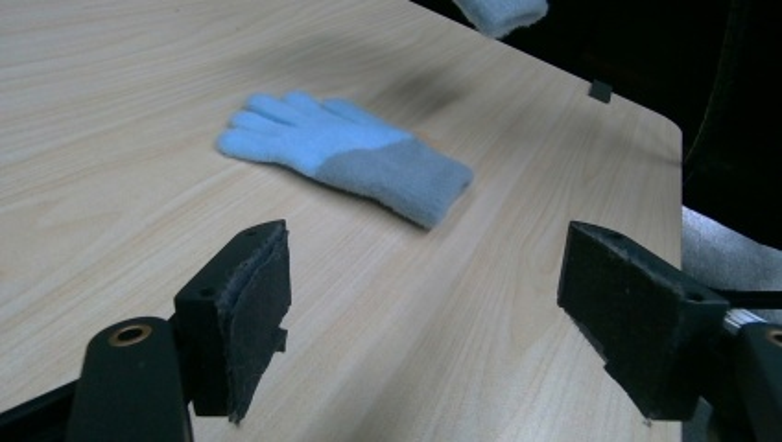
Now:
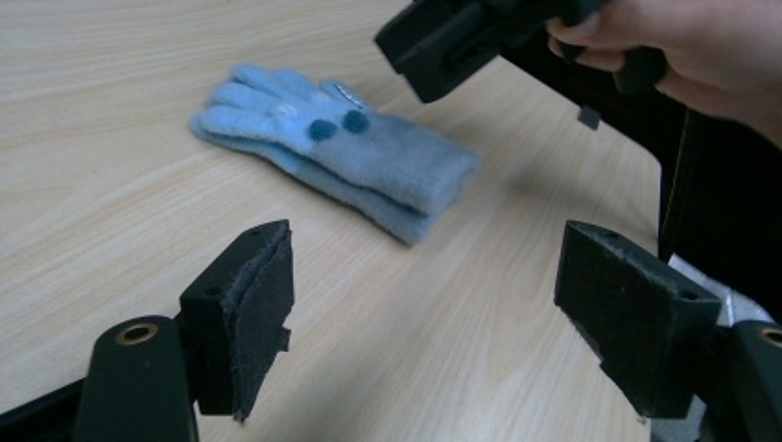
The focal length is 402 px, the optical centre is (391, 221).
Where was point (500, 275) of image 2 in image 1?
[517, 252]
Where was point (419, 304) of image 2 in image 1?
[440, 286]
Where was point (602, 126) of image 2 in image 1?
[614, 98]
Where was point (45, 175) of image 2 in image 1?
[97, 204]
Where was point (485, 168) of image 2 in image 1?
[496, 153]
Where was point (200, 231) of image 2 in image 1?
hidden
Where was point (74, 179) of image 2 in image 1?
[121, 204]
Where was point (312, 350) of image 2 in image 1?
[343, 334]
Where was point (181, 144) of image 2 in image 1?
[209, 163]
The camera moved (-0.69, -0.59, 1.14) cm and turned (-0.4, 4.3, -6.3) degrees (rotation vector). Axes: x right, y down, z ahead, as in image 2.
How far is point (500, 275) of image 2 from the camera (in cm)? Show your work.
Match in image 1: (517, 252)
Lens distortion: small
Without the rotation = (517, 252) rotated by (0.4, -4.3, 6.3) degrees = (481, 260)
Disparity in x = 481 − 500 = -19 px
Pixels from centre = 481 − 391 = 90 px
Depth = (focal length × move right − pixels from centre × move ahead) ÷ disparity = (402 × (-0.69) − 90 × 1.14) ÷ (-19) = (-277.38 − 102.6) ÷ (-19) = -379.98 ÷ (-19) = 20.0 cm
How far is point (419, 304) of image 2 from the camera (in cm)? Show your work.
Match in image 1: (440, 286)
Lens distortion: small
Without the rotation = (440, 286) rotated by (0.4, -4.3, 6.3) degrees = (402, 286)
Disparity in y = 286 − 304 = -18 px
Pixels from centre = 286 − 221 = 65 px
Depth = (focal length × move down − pixels from centre × move ahead) ÷ disparity = (402 × (-0.59) − 65 × 1.14) ÷ (-18) = (-237.18 − 74.1) ÷ (-18) = -311.28 ÷ (-18) = 17.3 cm
